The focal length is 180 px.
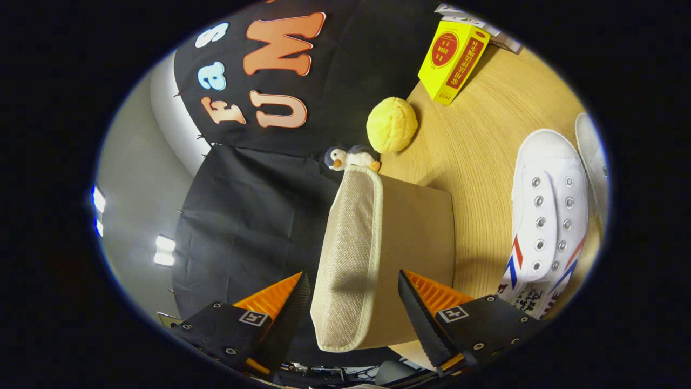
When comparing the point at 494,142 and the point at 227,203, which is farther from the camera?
the point at 227,203

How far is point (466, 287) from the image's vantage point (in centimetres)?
15.9

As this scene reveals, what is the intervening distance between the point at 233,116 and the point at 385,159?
36.57 inches

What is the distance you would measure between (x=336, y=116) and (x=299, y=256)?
0.884m

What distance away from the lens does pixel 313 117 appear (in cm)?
76.0

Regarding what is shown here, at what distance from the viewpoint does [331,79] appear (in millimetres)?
521

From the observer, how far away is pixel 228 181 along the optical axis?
103.5 cm

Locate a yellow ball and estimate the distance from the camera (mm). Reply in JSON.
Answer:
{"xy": [392, 124], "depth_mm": 378}

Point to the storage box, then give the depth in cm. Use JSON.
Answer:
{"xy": [410, 254], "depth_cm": 18.9}

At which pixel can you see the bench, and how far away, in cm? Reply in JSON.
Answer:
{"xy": [486, 146], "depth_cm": 18.3}

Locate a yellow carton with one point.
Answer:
(453, 59)

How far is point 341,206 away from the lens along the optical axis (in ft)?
0.650

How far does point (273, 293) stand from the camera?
0.322 ft

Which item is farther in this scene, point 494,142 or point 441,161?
point 441,161

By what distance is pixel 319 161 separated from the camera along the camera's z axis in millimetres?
1124

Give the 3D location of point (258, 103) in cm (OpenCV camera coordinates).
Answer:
(-46.8, -56.3, 66.5)

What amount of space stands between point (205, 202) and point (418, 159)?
1.339 meters

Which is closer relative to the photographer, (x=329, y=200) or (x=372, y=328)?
(x=372, y=328)

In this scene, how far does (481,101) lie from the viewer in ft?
0.598

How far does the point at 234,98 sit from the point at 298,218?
0.896 metres

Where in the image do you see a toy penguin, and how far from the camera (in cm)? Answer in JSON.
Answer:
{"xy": [351, 158], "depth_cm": 64.3}

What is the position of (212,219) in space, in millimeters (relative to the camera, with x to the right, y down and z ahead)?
(-950, 136, 930)
